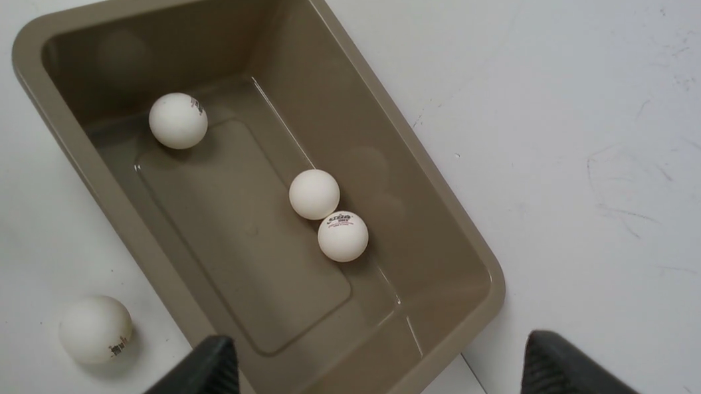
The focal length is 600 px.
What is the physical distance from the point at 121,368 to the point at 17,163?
15.0 cm

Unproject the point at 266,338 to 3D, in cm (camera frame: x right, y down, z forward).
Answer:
(-6.0, 10.2, 43.2)

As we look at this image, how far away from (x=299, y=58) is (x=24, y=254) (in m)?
0.24

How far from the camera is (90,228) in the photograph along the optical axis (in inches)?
15.97

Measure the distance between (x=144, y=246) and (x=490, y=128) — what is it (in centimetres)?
24.3

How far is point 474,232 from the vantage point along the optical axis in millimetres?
453

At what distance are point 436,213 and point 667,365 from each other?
187 mm

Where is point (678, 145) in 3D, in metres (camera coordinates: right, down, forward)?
(0.186, -0.029, 0.343)

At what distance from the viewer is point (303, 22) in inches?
18.53

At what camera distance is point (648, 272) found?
382mm

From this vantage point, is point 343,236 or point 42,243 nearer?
point 42,243

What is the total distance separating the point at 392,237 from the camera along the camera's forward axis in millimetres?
491

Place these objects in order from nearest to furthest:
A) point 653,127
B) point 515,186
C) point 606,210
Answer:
1. point 653,127
2. point 606,210
3. point 515,186

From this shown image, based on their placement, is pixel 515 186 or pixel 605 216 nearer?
pixel 605 216

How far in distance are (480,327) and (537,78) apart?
173 millimetres

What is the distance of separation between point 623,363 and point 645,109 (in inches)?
7.23

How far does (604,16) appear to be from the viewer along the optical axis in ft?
1.13

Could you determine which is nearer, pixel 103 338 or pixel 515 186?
pixel 103 338

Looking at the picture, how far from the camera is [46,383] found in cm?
35.6

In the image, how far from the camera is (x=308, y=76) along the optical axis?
0.49m

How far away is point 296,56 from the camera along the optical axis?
1.603ft

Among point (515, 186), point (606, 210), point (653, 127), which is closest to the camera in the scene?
point (653, 127)

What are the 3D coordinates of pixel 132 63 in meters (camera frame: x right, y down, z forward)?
(-0.146, -0.090, 0.414)
